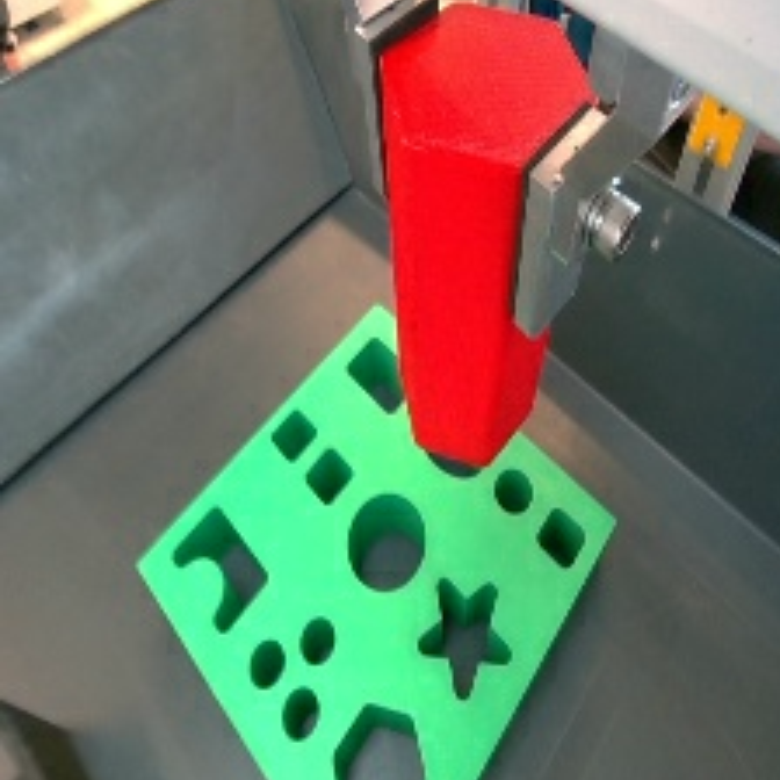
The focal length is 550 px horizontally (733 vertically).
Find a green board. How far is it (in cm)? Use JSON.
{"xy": [325, 586], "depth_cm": 35.5}
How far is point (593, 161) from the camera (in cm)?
10.8
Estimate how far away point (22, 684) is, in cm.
37.5
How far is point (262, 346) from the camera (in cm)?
51.1
